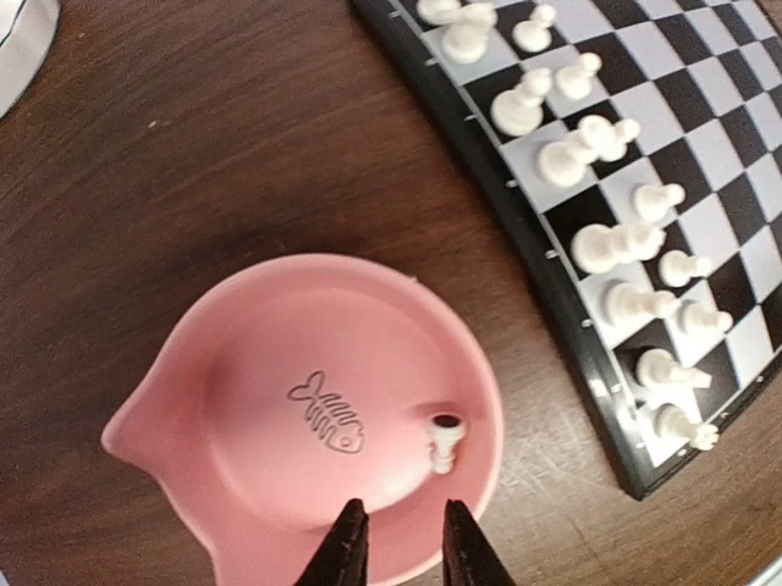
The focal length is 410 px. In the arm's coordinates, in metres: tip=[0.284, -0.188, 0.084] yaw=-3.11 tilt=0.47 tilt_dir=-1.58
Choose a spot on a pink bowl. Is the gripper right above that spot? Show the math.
Pink bowl: pixel (286, 402)
Where the gripper would land: (403, 443)
Error right in the image ≈ -0.047 m
Error up in the image ≈ 0.018 m
Image right, in the arm's axes = (cos(yaw), sin(yaw)) = (cos(-3.11), sin(-3.11)) = (-1.000, -0.032)
Image up, in the arm's axes = (-sin(yaw), cos(yaw)) = (0.032, -1.000)
Move = error right × image right + error up × image up = -0.047 × (-1.000, -0.032) + 0.018 × (0.032, -1.000) = (0.048, -0.016) m
Target = tip + move = (0.284, -0.188) + (0.048, -0.016) = (0.332, -0.204) m
Length of the move = √(0.048² + (-0.016)²) = 0.051 m
Lined up (within 0.02 m)? 0.051 ≥ 0.02, so no
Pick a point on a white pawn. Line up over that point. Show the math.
White pawn: pixel (517, 112)
Where the gripper would land: (403, 443)
Error right in the image ≈ 0.045 m
Error up in the image ≈ 0.131 m
Image right, in the arm's axes = (cos(yaw), sin(yaw)) = (cos(-3.11), sin(-3.11)) = (-1.000, -0.032)
Image up, in the arm's axes = (-sin(yaw), cos(yaw)) = (0.032, -1.000)
Move = error right × image right + error up × image up = 0.045 × (-1.000, -0.032) + 0.131 × (0.032, -1.000) = (-0.041, -0.132) m
Target = tip + move = (0.284, -0.188) + (-0.041, -0.132) = (0.243, -0.320) m
Length of the move = √((-0.041)² + (-0.132)²) = 0.138 m
Lined up before the move (within 0.02 m)? 0.138 ≥ 0.02, so no
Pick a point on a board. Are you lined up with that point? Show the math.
Board: pixel (690, 70)
Where the gripper would land: (403, 443)
Error right in the image ≈ 0.154 m
Error up in the image ≈ 0.182 m
Image right, in the arm's axes = (cos(yaw), sin(yaw)) = (cos(-3.11), sin(-3.11)) = (-1.000, -0.032)
Image up, in the arm's axes = (-sin(yaw), cos(yaw)) = (0.032, -1.000)
Move = error right × image right + error up × image up = 0.154 × (-1.000, -0.032) + 0.182 × (0.032, -1.000) = (-0.148, -0.187) m
Target = tip + move = (0.284, -0.188) + (-0.148, -0.187) = (0.136, -0.375) m
Length of the move = √((-0.148)² + (-0.187)²) = 0.238 m
Lined up (within 0.02 m)? 0.238 ≥ 0.02, so no
